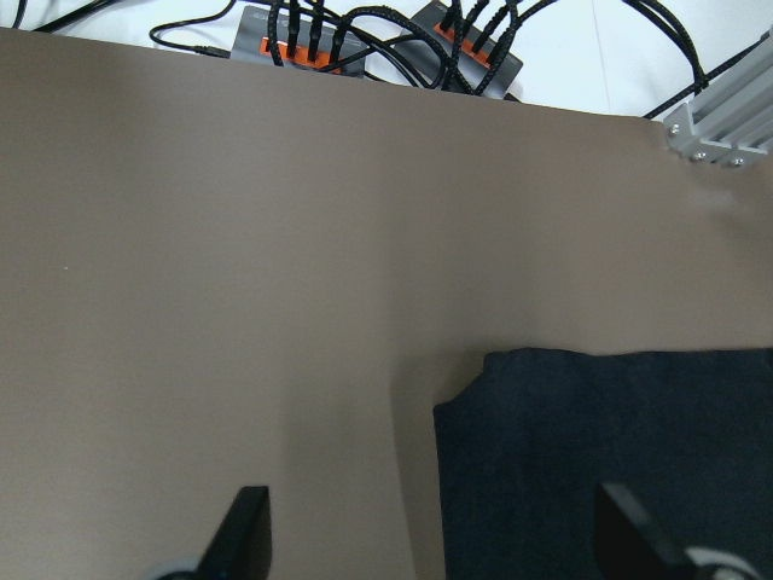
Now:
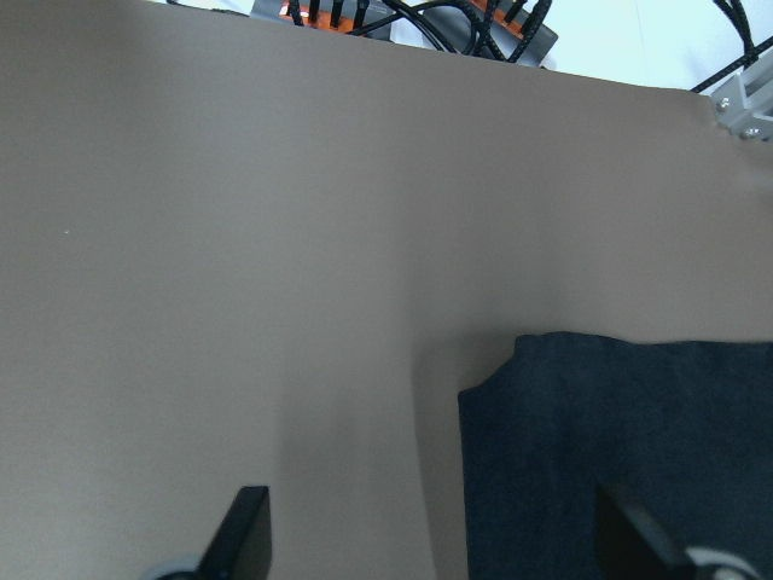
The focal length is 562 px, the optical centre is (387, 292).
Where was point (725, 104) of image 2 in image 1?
[675, 130]
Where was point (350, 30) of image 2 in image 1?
[327, 64]
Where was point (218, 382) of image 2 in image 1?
[211, 404]
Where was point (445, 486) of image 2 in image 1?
[422, 493]
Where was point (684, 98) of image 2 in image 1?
[637, 125]
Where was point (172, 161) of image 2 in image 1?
[163, 198]
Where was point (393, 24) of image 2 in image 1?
[367, 57]
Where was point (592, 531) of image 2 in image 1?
[557, 529]
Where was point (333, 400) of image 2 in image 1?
[319, 417]
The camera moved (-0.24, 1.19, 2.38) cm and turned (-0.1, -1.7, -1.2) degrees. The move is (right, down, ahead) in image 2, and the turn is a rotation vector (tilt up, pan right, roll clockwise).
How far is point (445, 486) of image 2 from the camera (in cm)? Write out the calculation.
Same point in image 1: (422, 493)
Lens distortion: small
With the camera's turn undone = (422, 493) rotated by (0.1, 1.7, 1.2) degrees = (435, 493)
Parallax in x = 435 − 445 = -10 px
Pixels from centre = 435 − 387 = 48 px
Depth = (focal length × move right − pixels from centre × move ahead) ÷ parallax = (562 × (-0.24) − 48 × 2.38) ÷ (-10) = (-134.88 − 114.24) ÷ (-10) = -249.12 ÷ (-10) = 24.9 cm
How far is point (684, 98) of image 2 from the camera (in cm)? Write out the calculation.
Same point in image 1: (637, 125)
Lens distortion: small
With the camera's turn undone = (637, 125) rotated by (0.1, 1.7, 1.2) degrees = (661, 127)
Parallax in y = 127 − 98 = 29 px
Pixels from centre = 127 − 292 = -165 px
Depth = (focal length × move down − pixels from centre × move ahead) ÷ parallax = (562 × 1.19 − (-165) × 2.38) ÷ 29 = (668.78 − (-392.7)) ÷ 29 = 1061.48 ÷ 29 = 36.6 cm
